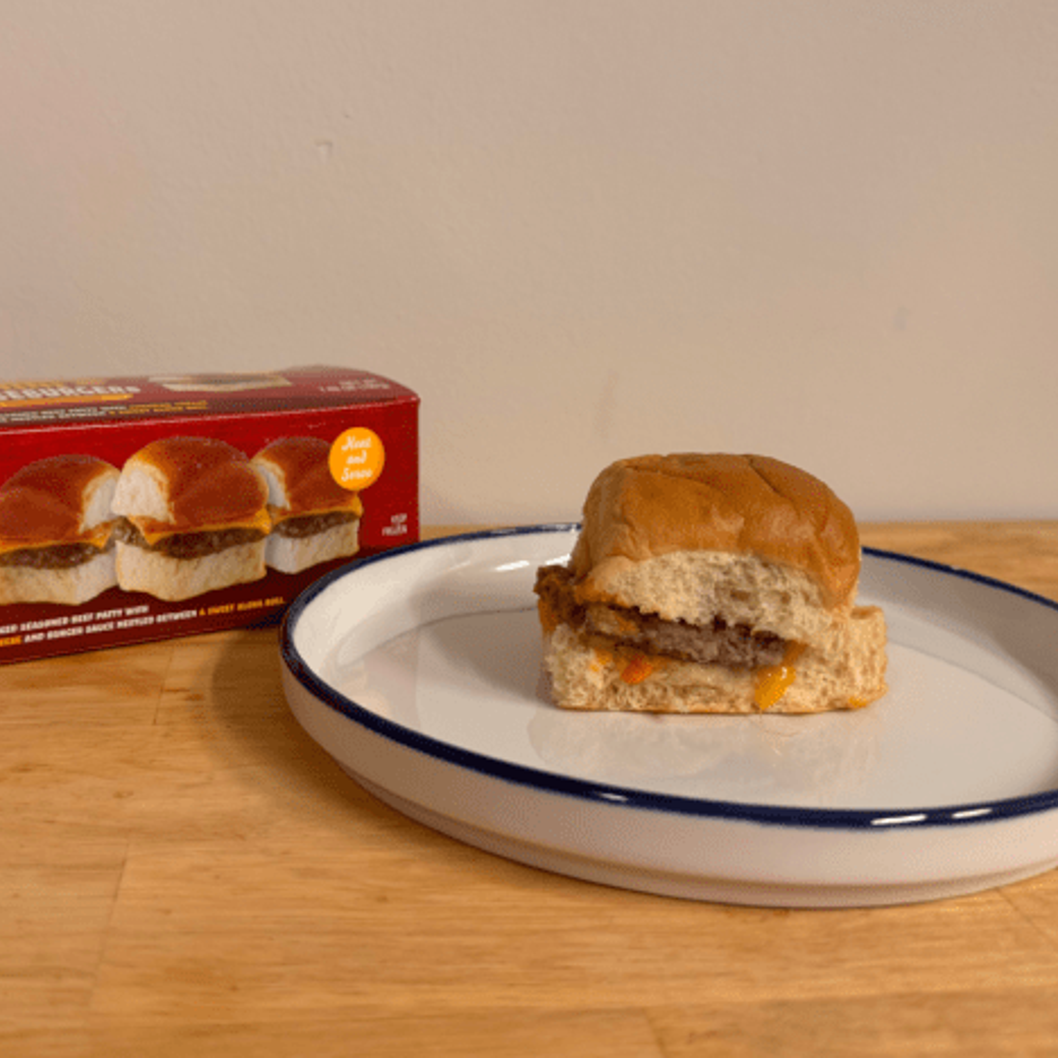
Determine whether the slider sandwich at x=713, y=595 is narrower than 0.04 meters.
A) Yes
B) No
B
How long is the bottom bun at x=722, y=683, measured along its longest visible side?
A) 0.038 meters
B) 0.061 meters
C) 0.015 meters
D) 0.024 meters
B
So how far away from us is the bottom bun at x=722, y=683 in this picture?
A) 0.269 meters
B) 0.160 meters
A
